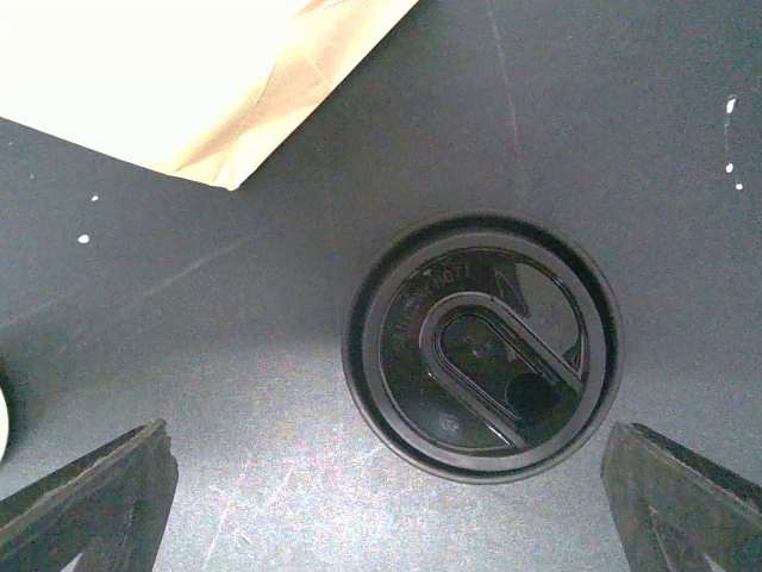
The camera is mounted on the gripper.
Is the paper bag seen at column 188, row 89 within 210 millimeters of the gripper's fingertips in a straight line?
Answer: Yes.
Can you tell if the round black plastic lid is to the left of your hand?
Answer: No.
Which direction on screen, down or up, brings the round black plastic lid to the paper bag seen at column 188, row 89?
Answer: Up.
